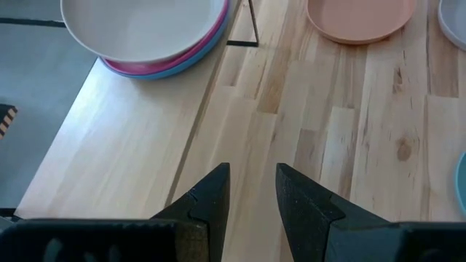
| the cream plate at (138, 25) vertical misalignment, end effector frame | up by 8.5 centimetres |
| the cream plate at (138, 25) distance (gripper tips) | 32.0 centimetres |
